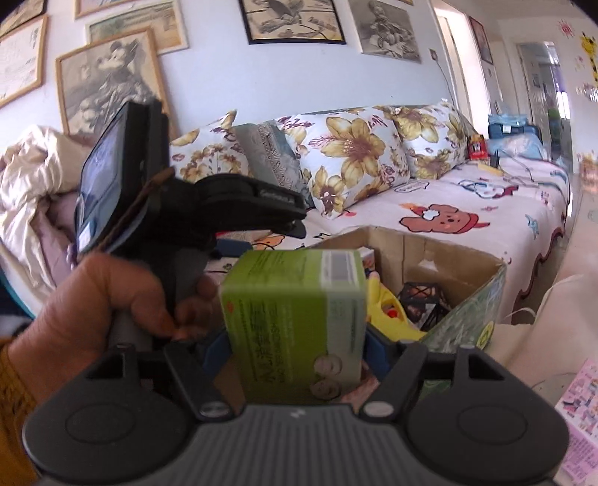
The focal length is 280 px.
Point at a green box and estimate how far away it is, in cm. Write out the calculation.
Location: (295, 309)
Edges: (226, 326), (365, 326)
Size in pixels = 365 - 226 = 139 px
Actual size ~ 5.8 cm
Distance from the camera = focal length * actual size / size in pixels = 280 * 5.8 / 139 = 11.7 cm
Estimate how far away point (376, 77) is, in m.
1.24
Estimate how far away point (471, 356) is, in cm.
7.3
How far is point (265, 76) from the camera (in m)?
0.97
